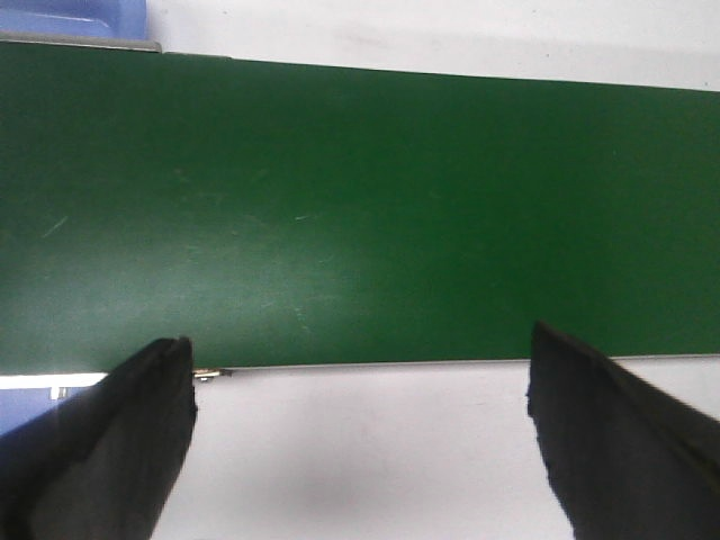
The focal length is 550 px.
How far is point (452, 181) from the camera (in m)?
0.276
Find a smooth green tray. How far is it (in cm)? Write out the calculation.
Pixel: (278, 214)
Opposite edges: (360, 70), (360, 361)
Span in pixels = 361 - 70 = 291 px
Actual span ≈ 14.4 cm
Depth = focal length · actual span / span in pixels = 550 · 14.4 / 291 = 27.2 cm
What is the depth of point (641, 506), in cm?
7.9
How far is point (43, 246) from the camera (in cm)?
23.7
